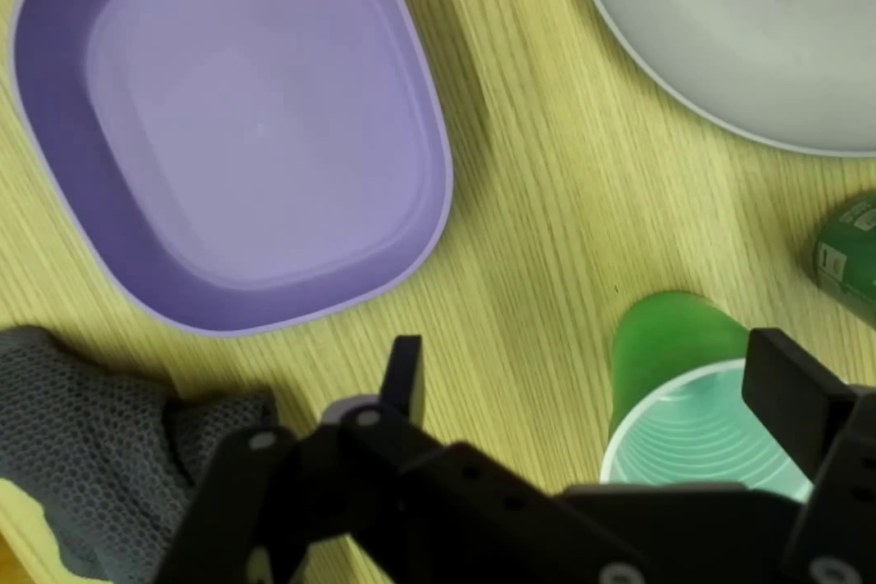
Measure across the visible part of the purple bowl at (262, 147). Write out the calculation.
True span ≈ 18.4 cm
Edges: (48, 167), (451, 167)
Span in the image = 451 − 48 = 403 px
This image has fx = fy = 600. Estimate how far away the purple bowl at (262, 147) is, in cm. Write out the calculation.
Distance = focal length × true span / span in the image = 600 × 18.4 / 403 = 27.4 cm
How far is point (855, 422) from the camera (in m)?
0.113
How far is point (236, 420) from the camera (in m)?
0.302
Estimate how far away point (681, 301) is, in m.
0.266
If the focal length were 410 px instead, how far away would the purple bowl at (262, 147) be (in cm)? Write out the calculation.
Distance = focal length × true span / span in the image = 410 × 18.4 / 403 = 18.7 cm
